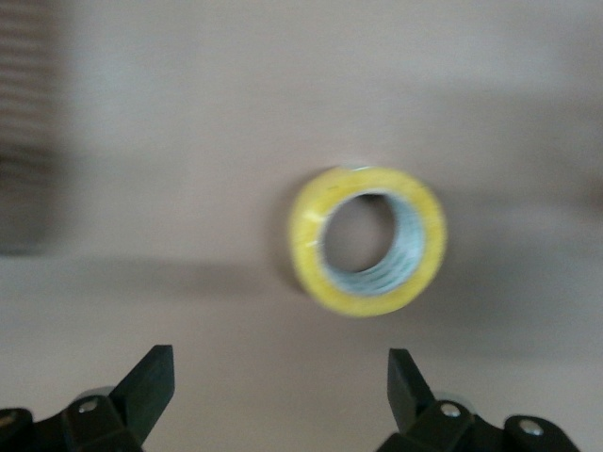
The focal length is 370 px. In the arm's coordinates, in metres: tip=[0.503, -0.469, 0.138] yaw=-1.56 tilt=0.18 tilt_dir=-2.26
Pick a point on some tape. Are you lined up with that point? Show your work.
Tape: pixel (375, 291)
Spot straight below the gripper: (267, 272)
Error right in the picture ≈ 0.079 m
Error up in the picture ≈ -0.008 m
Picture right, in the arm's axes = (cos(yaw), sin(yaw)) = (cos(-1.56), sin(-1.56)) = (0.011, -1.000)
Picture up, in the arm's axes = (-sin(yaw), cos(yaw)) = (1.000, 0.011)
Move = error right × picture right + error up × picture up = 0.079 × (0.011, -1.000) + (-0.008) × (1.000, 0.011) = (-0.007, -0.079) m
Goal = tip + move = (0.503, -0.469) + (-0.007, -0.079) = (0.496, -0.548) m
Length of the move = √((-0.007)² + (-0.079)²) = 0.079 m
Lined up (within 0.02 m)? 0.079 ≥ 0.02, so no
